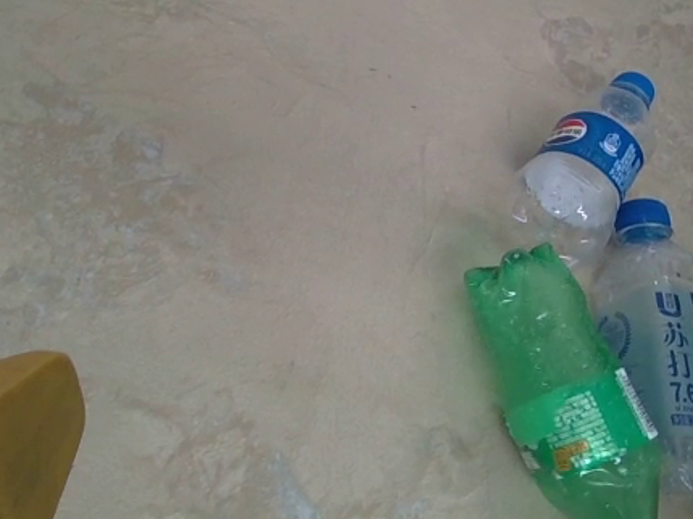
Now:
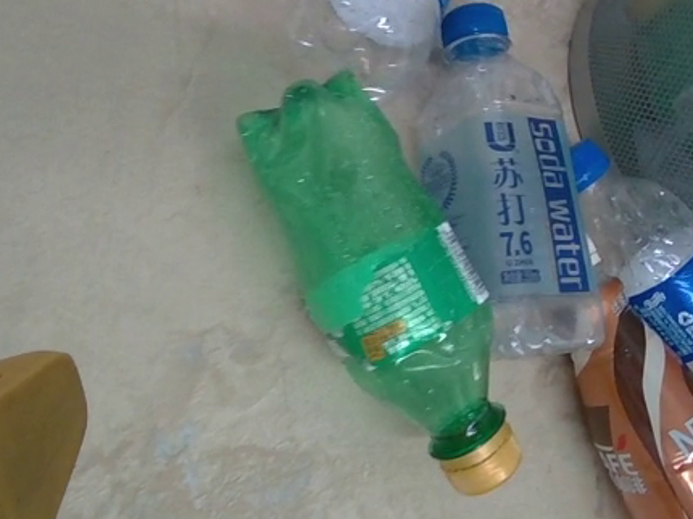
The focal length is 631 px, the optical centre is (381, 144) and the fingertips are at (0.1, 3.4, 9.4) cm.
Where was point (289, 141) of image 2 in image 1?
[503, 292]
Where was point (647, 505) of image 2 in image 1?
out of view
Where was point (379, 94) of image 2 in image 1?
[571, 262]
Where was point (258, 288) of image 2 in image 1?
[472, 402]
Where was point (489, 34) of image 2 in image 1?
[655, 224]
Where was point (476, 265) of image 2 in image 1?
[647, 406]
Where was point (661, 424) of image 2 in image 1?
out of view
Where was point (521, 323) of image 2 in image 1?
[689, 461]
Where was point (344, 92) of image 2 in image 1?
[545, 259]
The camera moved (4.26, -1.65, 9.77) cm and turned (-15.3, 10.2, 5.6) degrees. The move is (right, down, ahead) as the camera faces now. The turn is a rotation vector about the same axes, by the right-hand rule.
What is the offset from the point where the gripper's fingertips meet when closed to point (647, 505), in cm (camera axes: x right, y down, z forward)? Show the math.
Same point in image 1: out of view, so can't triangulate
Depth by eye ≈ 26.6 cm
Right of the camera ≈ 11.3 cm
Down from the camera ≈ 15.4 cm
Offset = (right, down, depth) - fingertips = (11.3, 15.4, 26.6) - (0.1, 3.4, 9.4) = (11.2, 12.0, 17.2) cm
Would the fingertips close on that exact spot? no
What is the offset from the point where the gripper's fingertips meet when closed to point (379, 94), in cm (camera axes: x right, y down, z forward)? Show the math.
Same point in image 1: (571, 262)
Lens distortion: small
Corrected for the turn = (571, 262) rotated by (15.3, -10.2, -5.6) degrees = (454, 78)
Shift in x = 454 - 379 = 75 px
Pixels from centre = 454 - 381 = 73 px
Depth = (focal length × move right - pixels from centre × move ahead) / shift = (631 × 4.26 - 73 × 9.77) / 75 = (2688.06 - 713.21) / 75 = 1974.85 / 75 = 26.3 cm
Right of the camera = (x - centre x) × depth / focal length = (379 - 381) × 26.3 / 631 = -0.1 cm
Down from the camera = (y - centre y) × depth / focal length = (94 - 144) × 26.3 / 631 = -2.1 cm
Offset = (right, down, depth) - fingertips = (-0.1, -2.1, 26.3) - (0.1, 3.4, 9.4) = (-0.2, -5.5, 16.9) cm
Would the fingertips close on that exact spot? no
